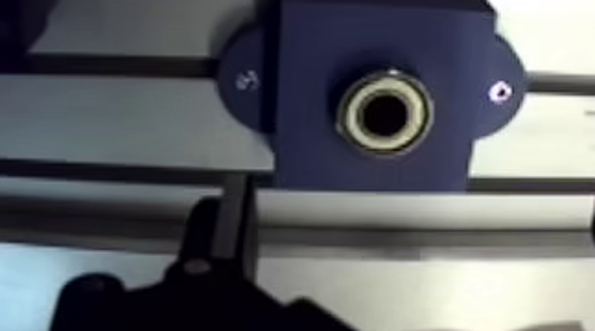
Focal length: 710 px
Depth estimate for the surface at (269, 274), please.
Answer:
Roughly 31.0 centimetres.
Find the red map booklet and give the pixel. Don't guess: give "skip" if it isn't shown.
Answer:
skip
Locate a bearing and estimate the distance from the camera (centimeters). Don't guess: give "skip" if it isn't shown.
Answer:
(385, 111), 24.8 centimetres
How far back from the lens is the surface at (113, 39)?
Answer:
Roughly 26.1 centimetres.
